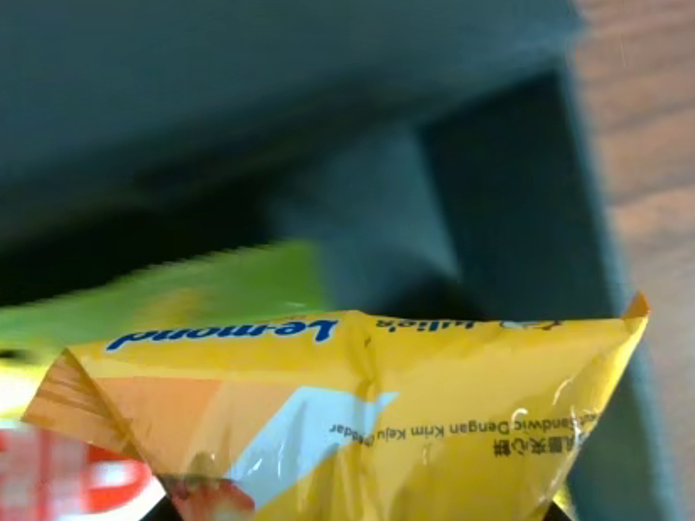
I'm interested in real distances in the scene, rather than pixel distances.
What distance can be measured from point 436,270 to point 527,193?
0.197ft

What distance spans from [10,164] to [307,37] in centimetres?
4.7

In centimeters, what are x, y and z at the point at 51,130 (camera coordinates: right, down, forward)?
(-4.2, -1.8, 7.8)

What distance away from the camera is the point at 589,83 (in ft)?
0.61

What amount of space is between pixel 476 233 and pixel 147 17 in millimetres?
98

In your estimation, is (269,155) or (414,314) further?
(414,314)

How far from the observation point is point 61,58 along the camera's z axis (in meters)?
0.08

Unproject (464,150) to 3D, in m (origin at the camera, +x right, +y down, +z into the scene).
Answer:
(0.030, -0.028, 0.141)

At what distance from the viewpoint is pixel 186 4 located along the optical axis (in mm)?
86

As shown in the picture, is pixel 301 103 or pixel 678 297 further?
pixel 678 297

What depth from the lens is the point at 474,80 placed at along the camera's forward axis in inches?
3.64

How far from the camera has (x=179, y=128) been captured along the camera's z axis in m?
0.08

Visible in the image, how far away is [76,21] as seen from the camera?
84mm

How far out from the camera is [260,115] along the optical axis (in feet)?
0.27

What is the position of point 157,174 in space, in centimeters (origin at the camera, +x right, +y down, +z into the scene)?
(-2.8, -1.3, 8.1)

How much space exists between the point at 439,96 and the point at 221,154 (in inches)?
1.59

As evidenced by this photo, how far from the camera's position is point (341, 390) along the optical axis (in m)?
0.06

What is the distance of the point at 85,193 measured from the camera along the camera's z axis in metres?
0.08

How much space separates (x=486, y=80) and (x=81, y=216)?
0.07 metres

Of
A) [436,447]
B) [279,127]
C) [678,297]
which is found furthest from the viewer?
[678,297]

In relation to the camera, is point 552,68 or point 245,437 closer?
point 245,437

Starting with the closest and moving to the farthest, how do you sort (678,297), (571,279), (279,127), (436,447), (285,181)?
1. (436,447)
2. (279,127)
3. (571,279)
4. (285,181)
5. (678,297)

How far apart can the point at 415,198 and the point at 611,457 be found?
0.09 metres
